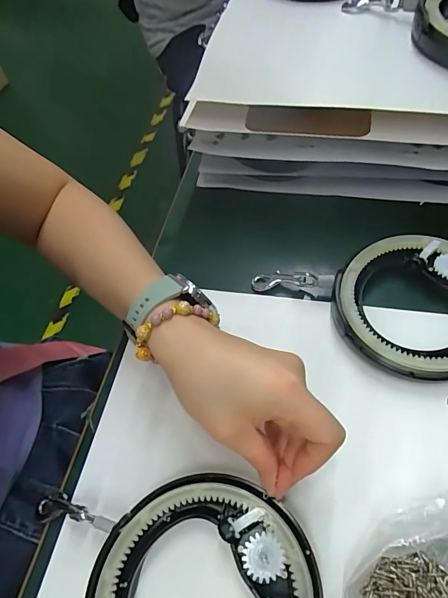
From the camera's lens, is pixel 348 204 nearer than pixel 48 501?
No

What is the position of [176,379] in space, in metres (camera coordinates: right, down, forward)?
(-0.027, 0.049, 0.227)

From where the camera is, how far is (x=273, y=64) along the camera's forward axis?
0.58 meters

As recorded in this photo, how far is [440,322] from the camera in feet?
1.00

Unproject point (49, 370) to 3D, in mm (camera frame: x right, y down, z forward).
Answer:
(-174, 75, 399)

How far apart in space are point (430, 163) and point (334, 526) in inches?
11.50

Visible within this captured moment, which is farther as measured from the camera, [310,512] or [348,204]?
[348,204]

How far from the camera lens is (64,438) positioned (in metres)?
0.35

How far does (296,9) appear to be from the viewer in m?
0.43

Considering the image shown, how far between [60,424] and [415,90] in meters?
0.45

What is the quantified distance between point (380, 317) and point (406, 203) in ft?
0.44

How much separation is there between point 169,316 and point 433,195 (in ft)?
0.95

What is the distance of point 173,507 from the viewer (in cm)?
23.9

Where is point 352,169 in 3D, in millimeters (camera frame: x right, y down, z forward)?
(119, -115, 352)

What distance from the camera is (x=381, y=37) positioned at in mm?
373

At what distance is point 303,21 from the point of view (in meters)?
0.44

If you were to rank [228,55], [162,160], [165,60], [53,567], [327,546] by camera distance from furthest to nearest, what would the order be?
[162,160], [165,60], [228,55], [53,567], [327,546]

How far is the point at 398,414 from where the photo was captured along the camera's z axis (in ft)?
0.88

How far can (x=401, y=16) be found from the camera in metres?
0.35

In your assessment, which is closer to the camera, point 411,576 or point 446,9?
point 411,576

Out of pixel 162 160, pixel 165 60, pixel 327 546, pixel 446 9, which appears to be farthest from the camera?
pixel 162 160

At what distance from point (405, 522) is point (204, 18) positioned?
3.372 feet

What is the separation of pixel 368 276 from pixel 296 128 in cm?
13.3
